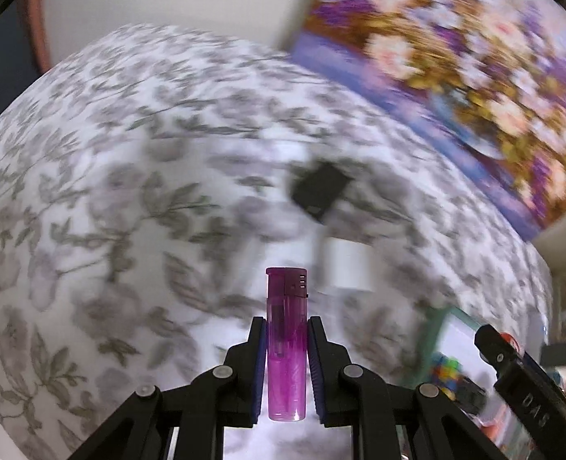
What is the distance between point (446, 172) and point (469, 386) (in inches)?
12.16

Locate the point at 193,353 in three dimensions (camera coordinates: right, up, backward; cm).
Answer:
(-6.9, -9.2, -16.6)

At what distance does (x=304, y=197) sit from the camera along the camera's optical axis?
0.739 ft

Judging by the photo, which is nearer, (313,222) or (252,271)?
(252,271)

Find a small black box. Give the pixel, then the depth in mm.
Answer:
(320, 191), 218 mm

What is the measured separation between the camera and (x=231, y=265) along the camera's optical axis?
7.98 inches

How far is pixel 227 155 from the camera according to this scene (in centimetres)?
24.6

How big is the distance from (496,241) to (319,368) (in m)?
0.414

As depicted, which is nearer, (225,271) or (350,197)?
(225,271)

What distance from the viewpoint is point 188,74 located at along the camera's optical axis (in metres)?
0.304

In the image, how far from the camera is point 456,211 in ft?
0.981

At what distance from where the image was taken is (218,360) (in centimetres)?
16.8

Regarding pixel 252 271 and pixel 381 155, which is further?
pixel 381 155

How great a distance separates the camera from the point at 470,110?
0.907ft

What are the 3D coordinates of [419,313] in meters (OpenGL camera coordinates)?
(0.141, -0.082, -0.221)

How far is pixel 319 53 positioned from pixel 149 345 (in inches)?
17.71

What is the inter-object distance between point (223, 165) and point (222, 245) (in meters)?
0.086

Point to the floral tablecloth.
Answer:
(121,183)

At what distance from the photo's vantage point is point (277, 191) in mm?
243

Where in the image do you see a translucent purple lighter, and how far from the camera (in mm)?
[287, 339], 110 mm
